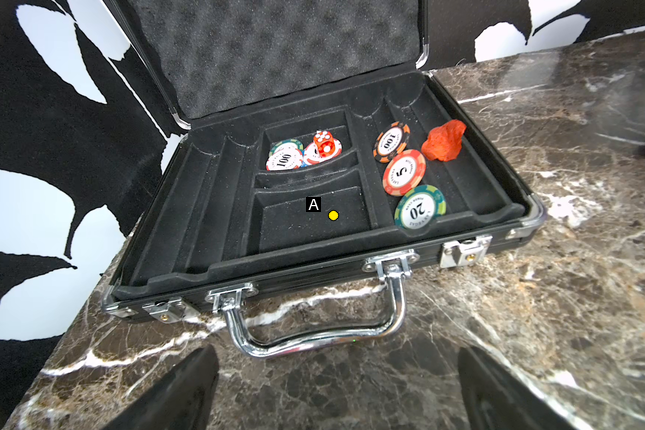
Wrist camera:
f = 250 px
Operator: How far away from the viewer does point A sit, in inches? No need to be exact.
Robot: 8 inches.
